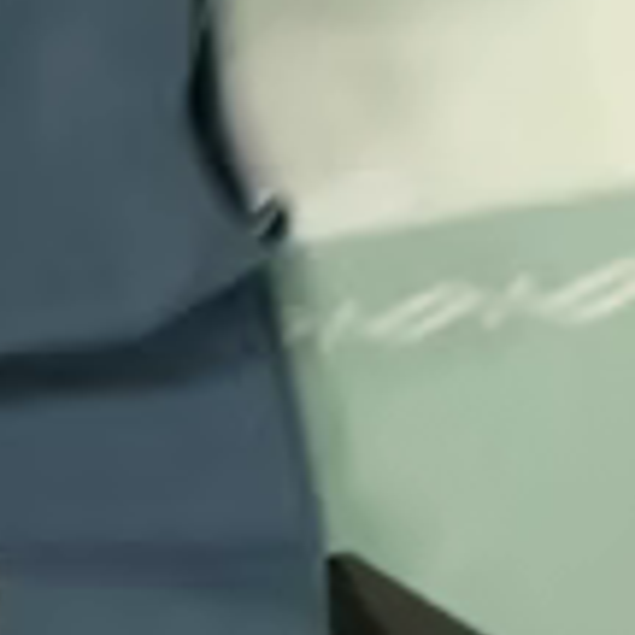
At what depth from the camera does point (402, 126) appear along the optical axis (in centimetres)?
27.3

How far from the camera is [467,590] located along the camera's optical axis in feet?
0.963

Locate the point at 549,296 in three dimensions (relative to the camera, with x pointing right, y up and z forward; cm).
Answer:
(4.5, 0.4, 27.1)

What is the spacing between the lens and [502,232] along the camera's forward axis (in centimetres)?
27.1

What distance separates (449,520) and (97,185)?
106 millimetres

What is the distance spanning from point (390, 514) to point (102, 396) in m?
0.073

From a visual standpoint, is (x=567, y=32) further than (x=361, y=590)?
Yes

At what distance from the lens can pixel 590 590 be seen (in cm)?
28.2

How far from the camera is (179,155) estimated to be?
0.956 feet

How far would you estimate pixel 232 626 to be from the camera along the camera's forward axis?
0.318m

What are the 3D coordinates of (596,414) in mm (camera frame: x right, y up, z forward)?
(54, -19, 273)

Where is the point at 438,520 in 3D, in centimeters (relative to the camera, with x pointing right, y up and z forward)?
(2.5, -4.3, 29.2)

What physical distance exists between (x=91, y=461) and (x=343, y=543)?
65 mm

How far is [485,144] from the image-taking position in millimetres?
268

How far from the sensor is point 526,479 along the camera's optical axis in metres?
0.282

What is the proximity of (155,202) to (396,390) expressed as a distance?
0.067 meters

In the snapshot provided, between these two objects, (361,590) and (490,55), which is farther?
(490,55)

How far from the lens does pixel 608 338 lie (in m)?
0.269

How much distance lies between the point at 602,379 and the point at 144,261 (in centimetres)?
10.1

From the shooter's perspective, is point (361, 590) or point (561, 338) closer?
point (361, 590)
